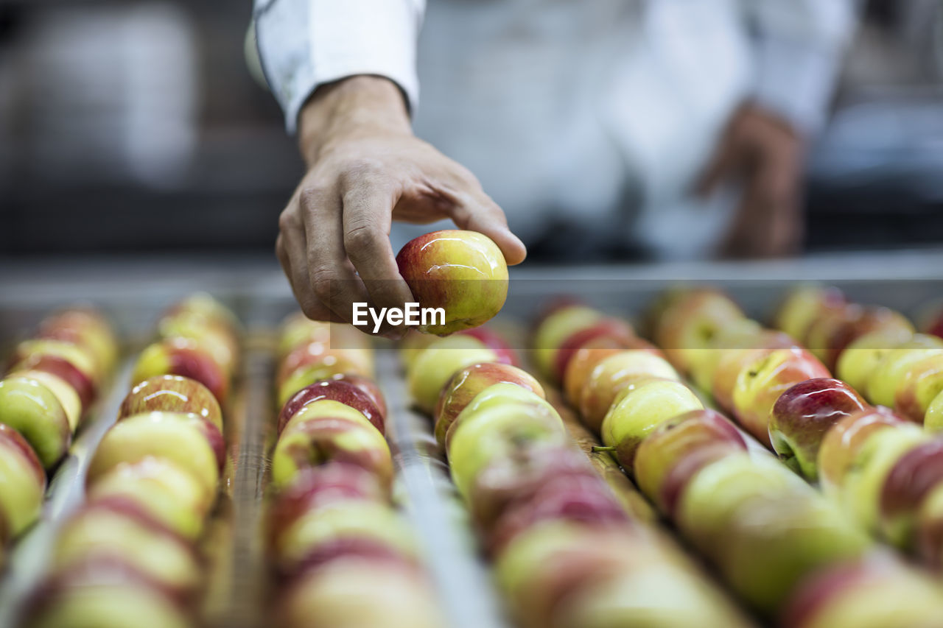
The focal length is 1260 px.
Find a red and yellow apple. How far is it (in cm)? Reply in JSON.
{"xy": [455, 277], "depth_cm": 81.2}
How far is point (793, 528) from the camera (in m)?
0.619
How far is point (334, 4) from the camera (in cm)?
101.5
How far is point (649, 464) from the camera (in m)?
0.752
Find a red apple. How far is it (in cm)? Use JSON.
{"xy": [558, 507], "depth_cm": 64.2}
